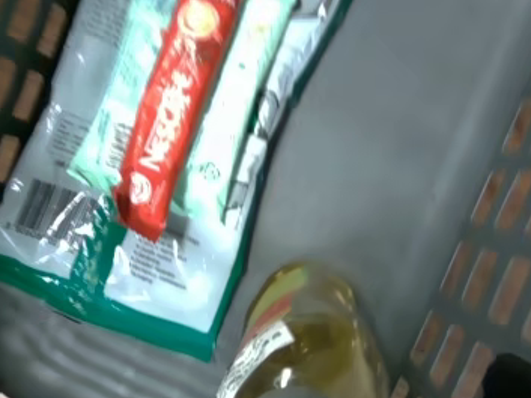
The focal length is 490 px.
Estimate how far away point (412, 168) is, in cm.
24.6
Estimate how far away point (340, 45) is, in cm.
25.1
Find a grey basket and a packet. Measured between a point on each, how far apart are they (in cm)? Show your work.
Grey basket: at (500, 126), depth ≈ 23.2 cm
Packet: at (196, 57), depth ≈ 22.3 cm
Offset across the image ≈ 14.7 cm
Depth offset = 23.2 − 22.3 = 0.9 cm
Distance = √(offset across the image² + depth offset²) = √(14.7² + 0.9²) = 14.7 cm
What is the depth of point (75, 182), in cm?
25.1
